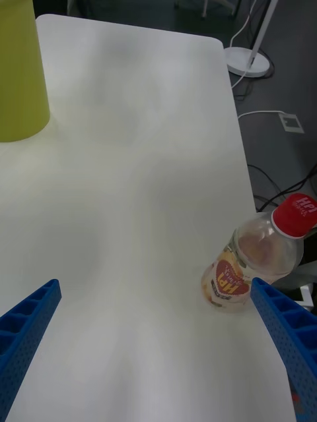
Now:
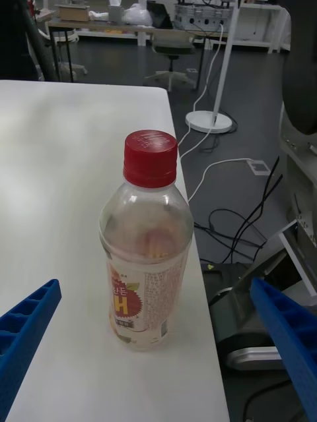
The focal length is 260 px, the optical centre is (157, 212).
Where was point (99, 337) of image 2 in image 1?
[193, 299]
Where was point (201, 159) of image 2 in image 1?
hidden
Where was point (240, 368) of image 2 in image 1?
hidden
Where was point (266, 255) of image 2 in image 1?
hidden
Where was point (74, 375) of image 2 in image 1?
[181, 324]
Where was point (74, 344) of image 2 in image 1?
[177, 303]
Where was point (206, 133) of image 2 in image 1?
[240, 76]
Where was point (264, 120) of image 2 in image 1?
[305, 65]
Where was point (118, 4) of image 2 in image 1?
out of view
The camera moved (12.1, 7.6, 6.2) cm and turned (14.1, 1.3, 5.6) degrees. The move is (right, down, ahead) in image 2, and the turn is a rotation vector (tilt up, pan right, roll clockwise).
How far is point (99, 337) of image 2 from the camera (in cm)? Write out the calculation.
Same point in image 1: (193, 299)
Lens distortion: small
With the camera's turn undone = (193, 299) rotated by (-14.1, -1.3, -5.6) degrees = (204, 373)
Parallax in x = 204 - 99 = 105 px
Pixels from centre = 204 - 157 = 47 px
Depth = (focal length × move right - pixels from centre × move ahead) / parallax = (260 × 12.1 - 47 × 6.2) / 105 = (3146 - 291.4) / 105 = 2854.6 / 105 = 27.2 cm
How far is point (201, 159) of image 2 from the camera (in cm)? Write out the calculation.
Same point in image 1: hidden, so can't triangulate
Depth ≈ 206.1 cm
